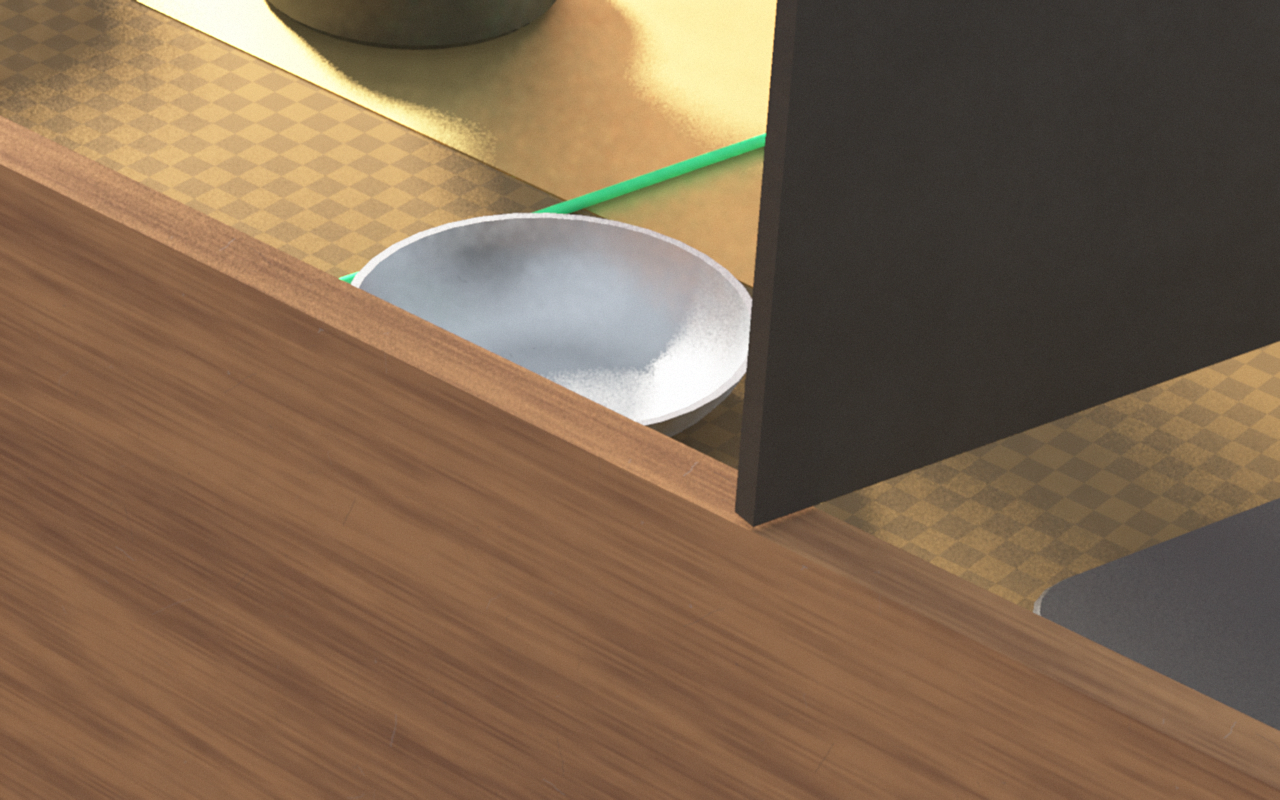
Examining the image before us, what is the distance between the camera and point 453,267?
55.43 inches

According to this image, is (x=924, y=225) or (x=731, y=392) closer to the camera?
(x=924, y=225)

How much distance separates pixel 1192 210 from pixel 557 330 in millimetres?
353

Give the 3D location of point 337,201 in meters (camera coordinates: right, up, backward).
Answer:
(-0.108, 0.071, -1.484)

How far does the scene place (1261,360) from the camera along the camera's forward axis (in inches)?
56.22

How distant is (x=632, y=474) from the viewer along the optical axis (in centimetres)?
108.3

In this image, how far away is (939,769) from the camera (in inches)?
41.53

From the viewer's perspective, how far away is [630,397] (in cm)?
137.8

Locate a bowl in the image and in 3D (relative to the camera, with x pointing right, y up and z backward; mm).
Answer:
[581,307], at (-20, 31, -1413)

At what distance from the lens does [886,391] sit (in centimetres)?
106.6

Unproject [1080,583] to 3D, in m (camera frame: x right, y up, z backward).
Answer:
(0.136, -0.057, -1.292)

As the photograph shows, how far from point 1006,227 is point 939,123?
0.046 meters

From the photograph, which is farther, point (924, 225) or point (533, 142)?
point (533, 142)

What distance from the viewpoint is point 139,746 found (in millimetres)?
1272

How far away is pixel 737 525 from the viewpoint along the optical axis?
3.497ft

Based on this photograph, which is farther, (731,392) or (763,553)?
(731,392)

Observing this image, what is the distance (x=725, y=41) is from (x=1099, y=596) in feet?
1.273

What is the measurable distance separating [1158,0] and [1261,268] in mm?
108
